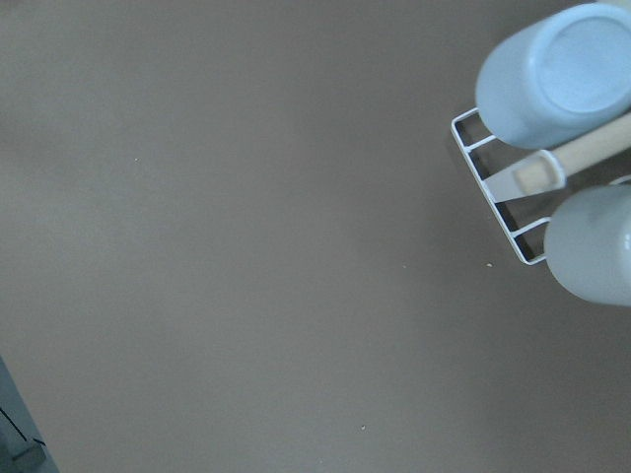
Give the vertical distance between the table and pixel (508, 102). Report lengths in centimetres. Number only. 13.1
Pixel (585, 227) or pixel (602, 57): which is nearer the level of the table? pixel (585, 227)
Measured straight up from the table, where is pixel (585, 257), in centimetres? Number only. 12.5
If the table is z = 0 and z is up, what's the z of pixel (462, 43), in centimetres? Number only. 0.0
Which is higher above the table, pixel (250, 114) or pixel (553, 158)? pixel (553, 158)
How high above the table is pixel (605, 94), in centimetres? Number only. 15.6
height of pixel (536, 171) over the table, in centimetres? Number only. 17.1
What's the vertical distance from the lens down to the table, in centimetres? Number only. 39.7
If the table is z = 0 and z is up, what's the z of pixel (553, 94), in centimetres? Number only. 15.5
